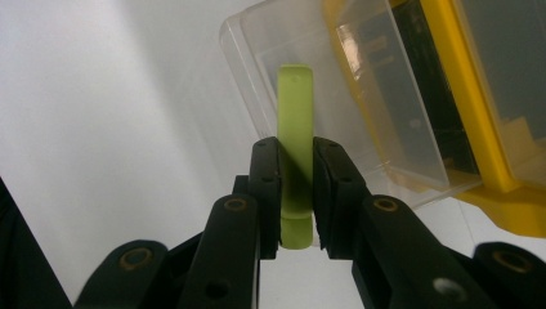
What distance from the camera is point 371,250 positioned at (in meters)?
0.07

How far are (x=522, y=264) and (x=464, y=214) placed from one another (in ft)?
0.75

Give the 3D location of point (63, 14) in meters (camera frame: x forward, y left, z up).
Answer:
(0.217, 0.163, 0.109)

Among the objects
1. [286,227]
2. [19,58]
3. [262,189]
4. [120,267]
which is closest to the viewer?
[120,267]

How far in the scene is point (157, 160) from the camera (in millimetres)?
232

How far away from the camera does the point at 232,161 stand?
9.26 inches

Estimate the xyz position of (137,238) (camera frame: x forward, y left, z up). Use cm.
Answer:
(24.0, 11.6, -7.3)

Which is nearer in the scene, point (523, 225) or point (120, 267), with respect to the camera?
point (120, 267)

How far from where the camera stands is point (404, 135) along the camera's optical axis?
6.84 inches

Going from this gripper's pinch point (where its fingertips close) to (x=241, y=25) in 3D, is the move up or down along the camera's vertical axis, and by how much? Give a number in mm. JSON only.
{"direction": "up", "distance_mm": 65}

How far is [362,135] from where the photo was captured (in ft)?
0.78

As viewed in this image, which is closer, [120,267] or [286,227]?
[120,267]

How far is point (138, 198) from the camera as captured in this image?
0.769 feet

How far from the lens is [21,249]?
29.3 cm

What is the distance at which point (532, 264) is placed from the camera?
5.6 centimetres

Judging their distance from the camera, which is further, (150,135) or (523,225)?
(150,135)

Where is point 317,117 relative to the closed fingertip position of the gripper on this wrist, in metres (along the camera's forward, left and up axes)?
(0.122, -0.029, 0.037)

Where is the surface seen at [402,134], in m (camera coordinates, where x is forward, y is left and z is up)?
(0.177, -0.082, 0.013)

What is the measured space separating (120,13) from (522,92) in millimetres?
261

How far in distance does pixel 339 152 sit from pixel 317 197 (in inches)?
0.69

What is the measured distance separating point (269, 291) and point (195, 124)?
6.30 inches

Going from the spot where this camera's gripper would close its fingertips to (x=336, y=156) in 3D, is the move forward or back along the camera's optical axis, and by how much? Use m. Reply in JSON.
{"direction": "back", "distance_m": 0.021}

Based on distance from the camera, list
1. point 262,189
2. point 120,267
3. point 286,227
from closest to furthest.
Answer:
point 120,267 → point 262,189 → point 286,227

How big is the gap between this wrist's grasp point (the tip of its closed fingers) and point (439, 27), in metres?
0.09

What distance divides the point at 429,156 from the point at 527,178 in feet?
0.14

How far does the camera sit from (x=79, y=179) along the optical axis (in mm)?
230

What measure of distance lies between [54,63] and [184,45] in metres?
0.10
